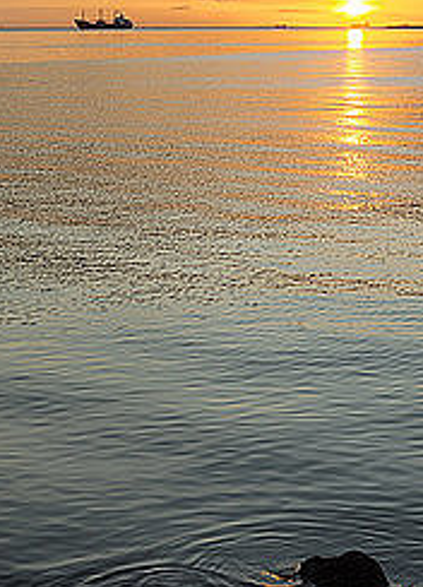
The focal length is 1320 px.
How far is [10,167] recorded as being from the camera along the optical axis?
65.8 m

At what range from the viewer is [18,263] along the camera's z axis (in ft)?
134

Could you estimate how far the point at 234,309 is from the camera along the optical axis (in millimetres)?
35383

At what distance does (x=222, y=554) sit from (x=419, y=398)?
890 centimetres

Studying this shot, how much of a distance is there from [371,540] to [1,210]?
33.4 metres

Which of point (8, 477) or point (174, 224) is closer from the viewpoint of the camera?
point (8, 477)

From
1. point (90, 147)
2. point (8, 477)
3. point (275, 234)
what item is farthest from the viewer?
point (90, 147)

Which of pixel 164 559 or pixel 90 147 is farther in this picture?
pixel 90 147

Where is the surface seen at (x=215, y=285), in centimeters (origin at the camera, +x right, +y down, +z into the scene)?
(10, -25, 3831)

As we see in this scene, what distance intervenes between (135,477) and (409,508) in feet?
15.3

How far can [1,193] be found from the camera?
2213 inches

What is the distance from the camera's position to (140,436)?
82.5ft

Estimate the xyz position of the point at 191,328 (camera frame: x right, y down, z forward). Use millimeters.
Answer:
(-519, 860, 33298)

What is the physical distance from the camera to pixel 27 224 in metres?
48.0

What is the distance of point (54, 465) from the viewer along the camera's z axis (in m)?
23.6

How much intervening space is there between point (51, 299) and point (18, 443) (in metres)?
11.9

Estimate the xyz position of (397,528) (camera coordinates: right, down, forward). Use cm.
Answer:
(288, 361, 2112)

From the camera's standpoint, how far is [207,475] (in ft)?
76.2

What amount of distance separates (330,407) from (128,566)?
8325mm

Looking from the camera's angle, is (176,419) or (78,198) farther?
(78,198)

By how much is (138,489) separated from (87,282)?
16.3 metres

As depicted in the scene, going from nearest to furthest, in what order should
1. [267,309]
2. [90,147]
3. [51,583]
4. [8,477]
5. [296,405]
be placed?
1. [51,583]
2. [8,477]
3. [296,405]
4. [267,309]
5. [90,147]

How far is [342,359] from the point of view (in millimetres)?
30514
